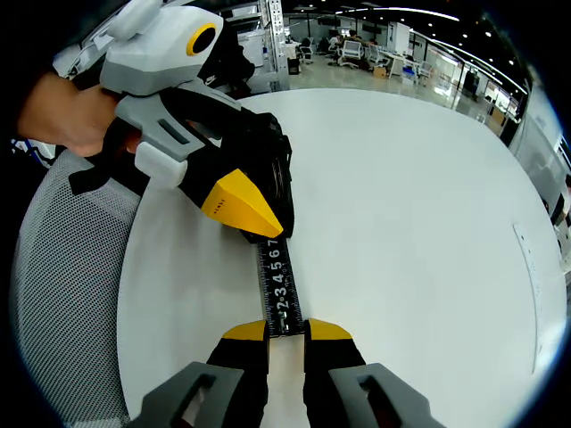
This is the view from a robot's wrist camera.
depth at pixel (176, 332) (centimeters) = 12.7
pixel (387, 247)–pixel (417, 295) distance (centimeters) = 5.2
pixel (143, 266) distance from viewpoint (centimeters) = 16.3
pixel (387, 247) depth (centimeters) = 15.0
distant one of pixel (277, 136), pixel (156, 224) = pixel (156, 224)
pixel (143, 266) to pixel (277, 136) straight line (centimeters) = 19.4
